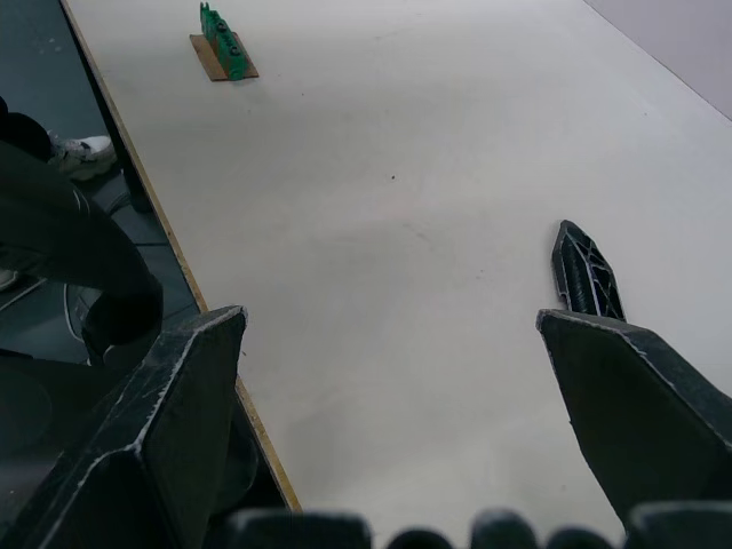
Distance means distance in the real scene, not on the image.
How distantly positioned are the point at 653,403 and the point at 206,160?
0.620ft

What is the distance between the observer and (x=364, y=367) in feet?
0.538

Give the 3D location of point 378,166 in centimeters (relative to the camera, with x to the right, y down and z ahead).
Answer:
(0.4, -5.4, 21.9)

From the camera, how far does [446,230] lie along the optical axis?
20.5 cm

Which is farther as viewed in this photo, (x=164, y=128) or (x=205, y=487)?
(x=164, y=128)

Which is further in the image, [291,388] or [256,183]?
[256,183]

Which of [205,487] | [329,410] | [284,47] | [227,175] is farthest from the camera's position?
[284,47]

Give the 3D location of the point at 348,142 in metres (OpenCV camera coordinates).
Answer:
(-0.011, -0.067, 0.223)

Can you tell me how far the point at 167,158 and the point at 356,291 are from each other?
0.103m

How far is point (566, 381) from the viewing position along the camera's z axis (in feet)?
0.309

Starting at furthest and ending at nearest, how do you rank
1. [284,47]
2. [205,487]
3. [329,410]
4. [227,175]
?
[284,47] → [227,175] → [329,410] → [205,487]

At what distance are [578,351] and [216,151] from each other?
175 mm

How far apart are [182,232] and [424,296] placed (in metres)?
0.101

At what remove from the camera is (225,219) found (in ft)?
0.608

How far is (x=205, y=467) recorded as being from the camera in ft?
0.244

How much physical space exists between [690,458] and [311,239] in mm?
149

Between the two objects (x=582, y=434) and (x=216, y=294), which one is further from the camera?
(x=216, y=294)

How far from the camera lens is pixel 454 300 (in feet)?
0.611

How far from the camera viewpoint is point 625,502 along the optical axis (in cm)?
7.6

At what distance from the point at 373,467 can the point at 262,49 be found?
22.4cm

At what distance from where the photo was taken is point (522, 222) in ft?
0.711

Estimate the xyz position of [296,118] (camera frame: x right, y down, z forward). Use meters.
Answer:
(-0.037, -0.080, 0.225)

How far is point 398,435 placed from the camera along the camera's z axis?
15.3 cm
